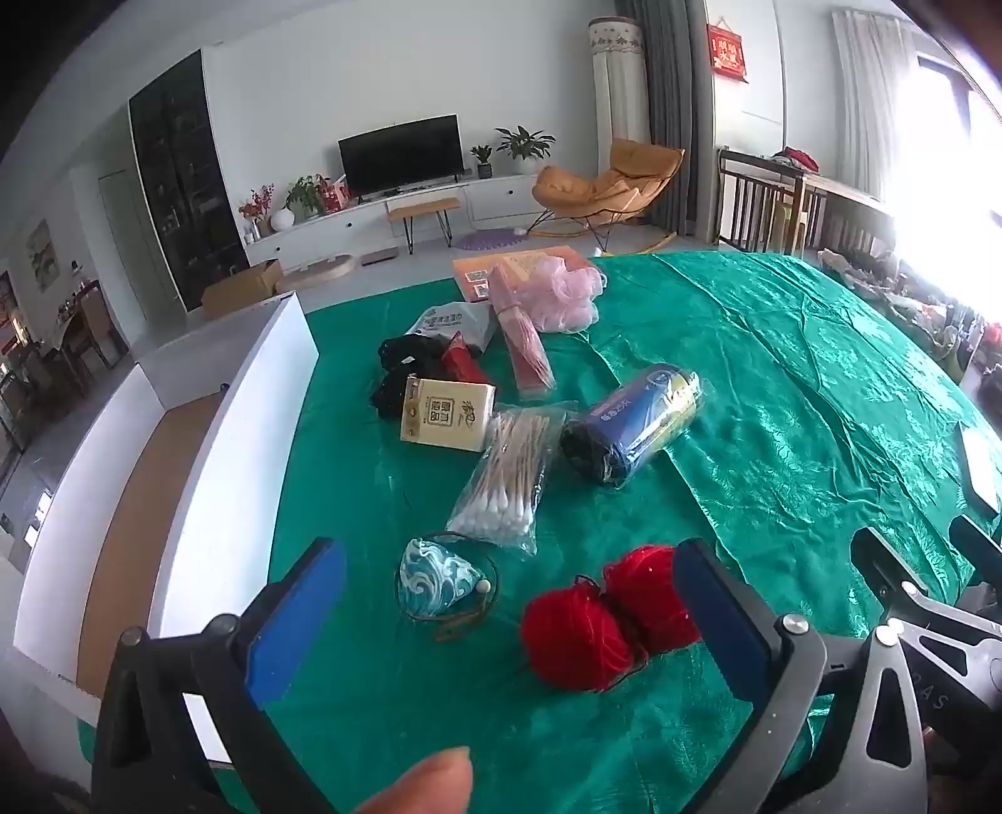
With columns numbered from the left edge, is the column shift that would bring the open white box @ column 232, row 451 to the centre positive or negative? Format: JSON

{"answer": "positive"}

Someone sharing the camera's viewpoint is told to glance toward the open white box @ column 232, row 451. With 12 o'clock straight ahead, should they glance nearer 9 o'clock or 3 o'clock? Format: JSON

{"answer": "9 o'clock"}

